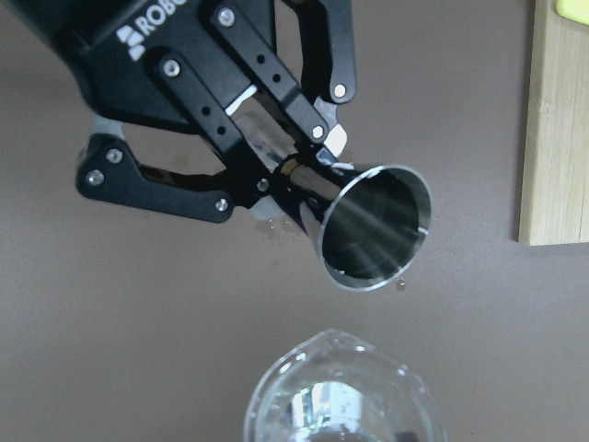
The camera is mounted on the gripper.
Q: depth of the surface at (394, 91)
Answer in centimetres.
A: It's roughly 41.2 centimetres from the lens.
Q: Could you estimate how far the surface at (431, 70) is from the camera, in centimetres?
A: About 41.6 centimetres.
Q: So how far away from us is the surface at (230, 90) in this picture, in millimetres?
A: The surface at (230, 90) sits about 161 millimetres away.
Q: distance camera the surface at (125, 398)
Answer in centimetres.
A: 40.8 centimetres or so.
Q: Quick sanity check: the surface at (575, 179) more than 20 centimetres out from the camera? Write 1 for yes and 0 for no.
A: 1
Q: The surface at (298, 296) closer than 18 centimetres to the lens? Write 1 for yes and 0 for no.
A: 0
